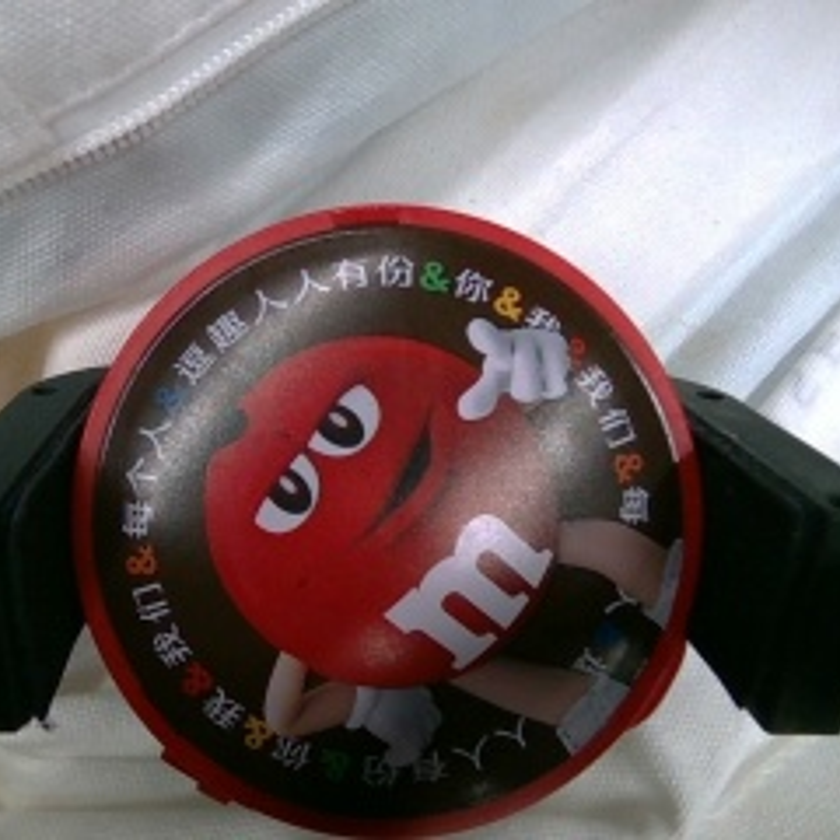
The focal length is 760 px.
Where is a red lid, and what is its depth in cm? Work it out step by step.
Pixel: (390, 498)
Opposite edges: (75, 521), (698, 521)
Size in pixels = 698 - 75 = 623 px
Actual size ~ 5.9 cm
Depth = focal length * actual size / size in pixels = 760 * 5.9 / 623 = 7.2 cm
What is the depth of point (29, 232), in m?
0.102
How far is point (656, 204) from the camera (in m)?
0.150
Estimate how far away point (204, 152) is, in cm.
10.6
